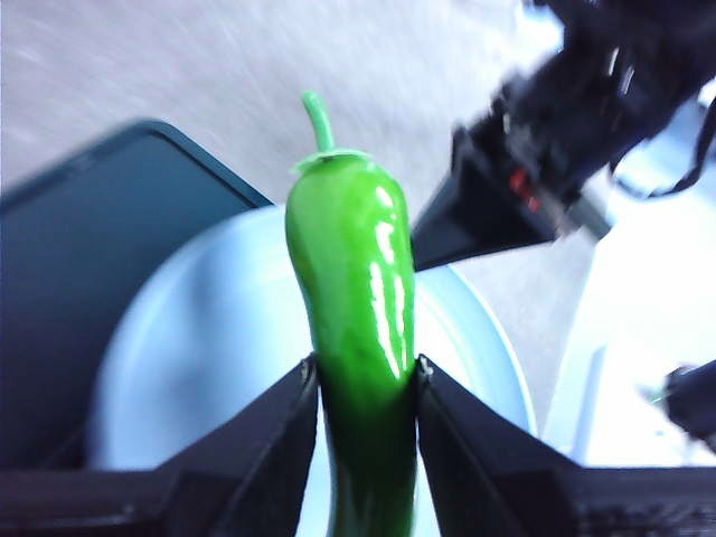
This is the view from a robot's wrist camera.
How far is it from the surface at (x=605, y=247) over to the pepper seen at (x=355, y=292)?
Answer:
about 50.3 cm
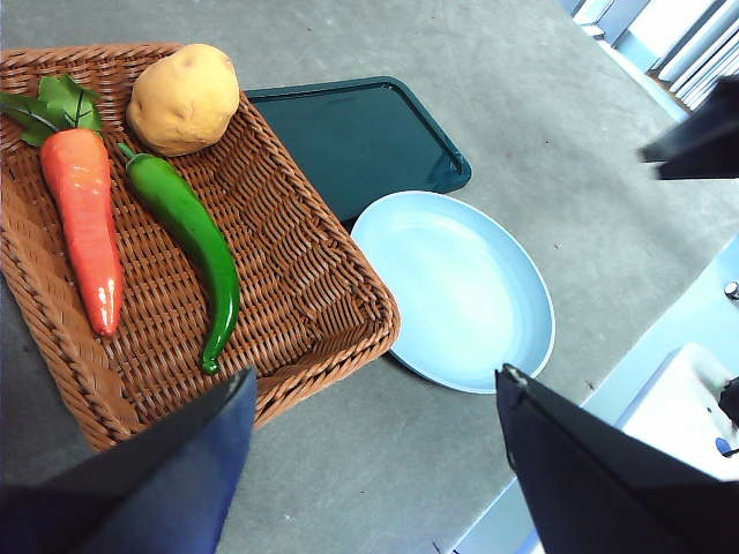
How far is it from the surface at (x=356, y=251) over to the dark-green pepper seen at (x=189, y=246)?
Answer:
about 11.2 cm
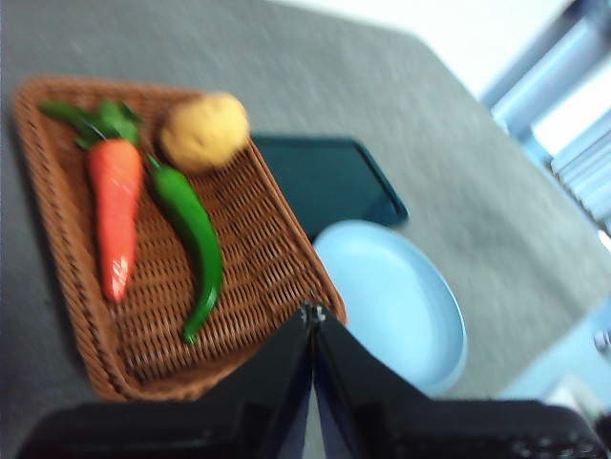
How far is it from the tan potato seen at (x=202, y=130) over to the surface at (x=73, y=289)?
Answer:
about 17.9 cm
